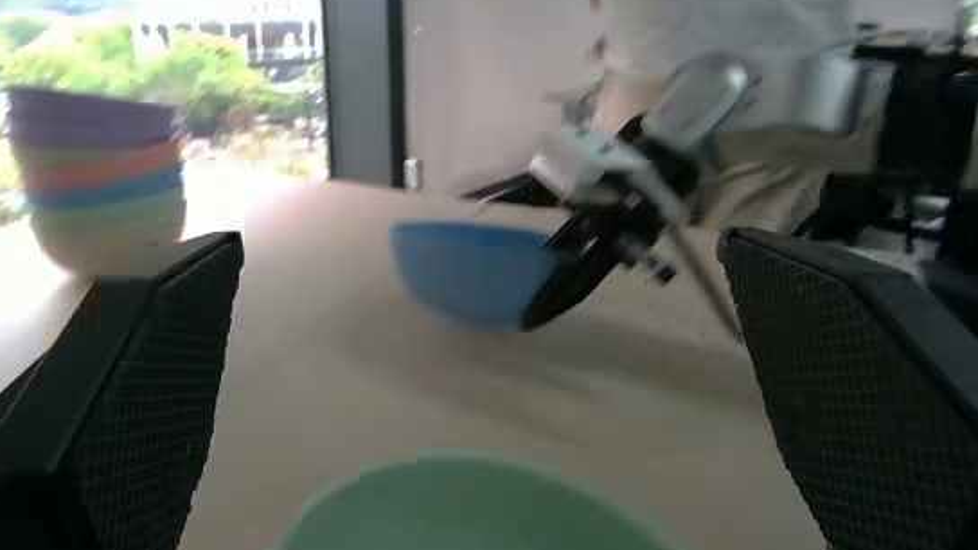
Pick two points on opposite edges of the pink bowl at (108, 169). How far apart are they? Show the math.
Real span ≈ 12.7 cm
Edges: (27, 188), (179, 153)
Span in pixels = √((179 - 27)² + (188 - 153)²) = 156 px
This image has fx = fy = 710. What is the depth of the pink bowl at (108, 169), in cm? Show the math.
Depth = focal length × real span / span in pixels = 710 × 12.7 / 156 = 57.8 cm
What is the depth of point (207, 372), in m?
0.084
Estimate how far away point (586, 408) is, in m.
0.381
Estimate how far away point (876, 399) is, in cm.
6.9
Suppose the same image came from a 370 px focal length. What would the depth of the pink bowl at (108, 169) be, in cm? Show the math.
Depth = focal length × real span / span in pixels = 370 × 12.7 / 156 = 30.1 cm
